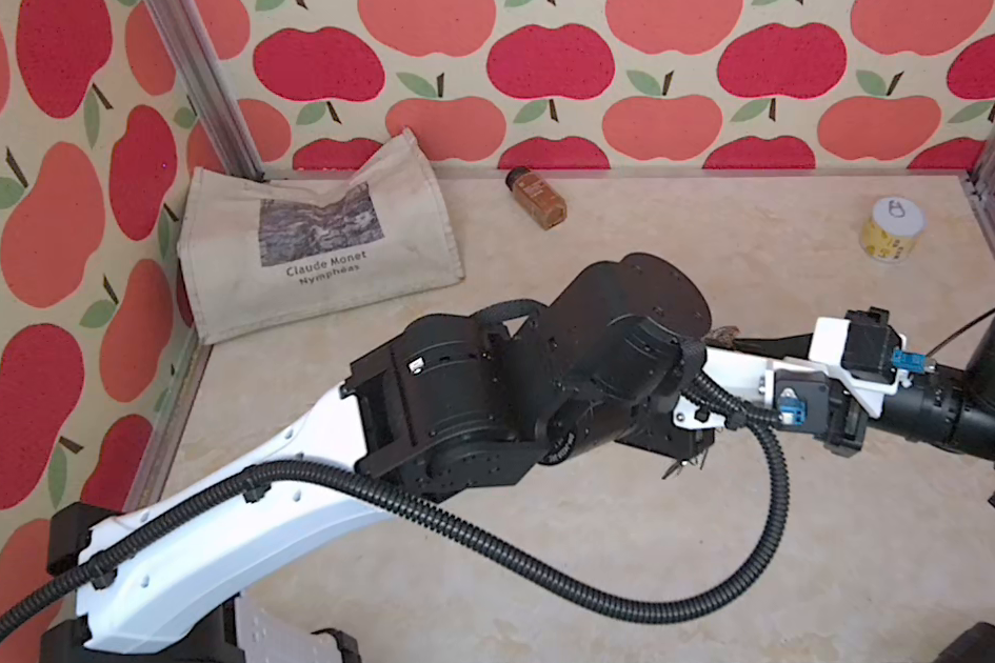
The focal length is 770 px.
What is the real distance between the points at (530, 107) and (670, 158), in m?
0.251
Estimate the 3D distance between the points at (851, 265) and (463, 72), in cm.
63.5
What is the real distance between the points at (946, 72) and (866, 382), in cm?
83.2
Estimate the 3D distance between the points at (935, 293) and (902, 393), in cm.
62.4
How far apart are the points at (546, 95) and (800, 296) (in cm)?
47.8
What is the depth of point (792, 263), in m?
1.133
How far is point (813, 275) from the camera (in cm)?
111.6
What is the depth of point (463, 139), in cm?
123.2
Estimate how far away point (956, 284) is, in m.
1.085
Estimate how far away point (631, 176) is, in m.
1.270
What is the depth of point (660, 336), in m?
0.365
